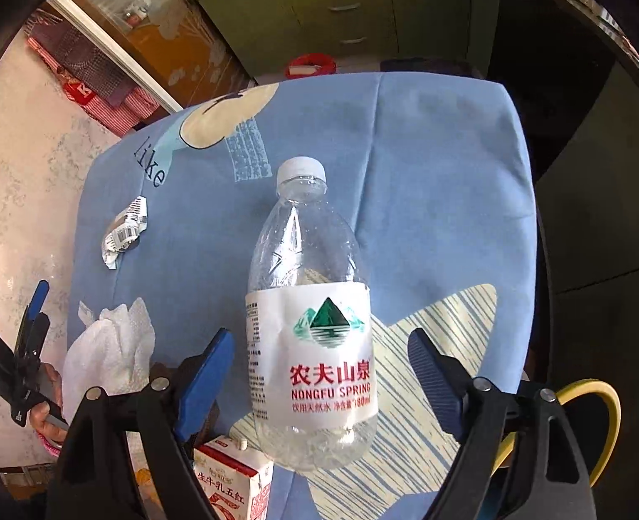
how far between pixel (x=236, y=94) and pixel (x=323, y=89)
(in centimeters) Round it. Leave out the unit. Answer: 9
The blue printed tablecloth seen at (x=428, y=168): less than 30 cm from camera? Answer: yes
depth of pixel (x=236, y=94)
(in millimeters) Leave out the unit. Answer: 209
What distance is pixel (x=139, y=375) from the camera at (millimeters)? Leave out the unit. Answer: 183
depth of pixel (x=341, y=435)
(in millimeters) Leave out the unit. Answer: 91
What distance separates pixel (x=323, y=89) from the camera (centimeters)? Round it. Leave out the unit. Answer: 18
